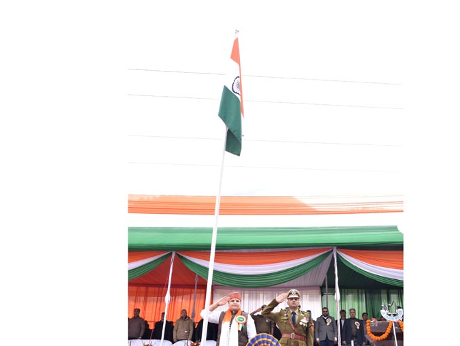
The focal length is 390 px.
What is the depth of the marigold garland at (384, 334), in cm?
497.3
